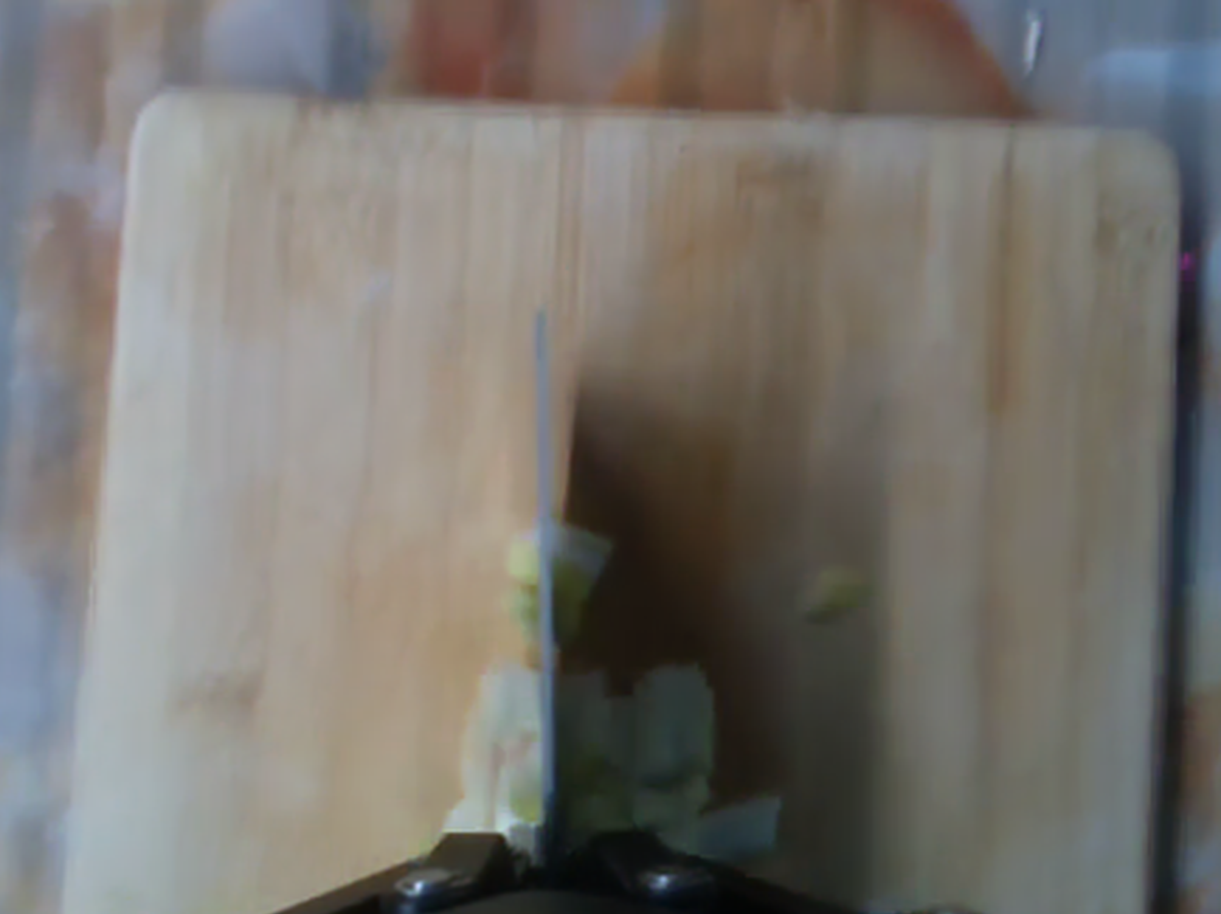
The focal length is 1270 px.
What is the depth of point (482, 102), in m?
0.30
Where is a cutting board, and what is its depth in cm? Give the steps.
Pixel: (856, 296)
Edge pixels: (96, 550), (1158, 589)
Size in pixels = √((1158 - 96)² + (589 - 550)²) = 1063 px
Physical size ≈ 23.4 cm
Depth = focal length · physical size / size in pixels = 1270 · 23.4 / 1063 = 28.0 cm
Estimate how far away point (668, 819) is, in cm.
26.1
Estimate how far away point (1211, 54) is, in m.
0.30
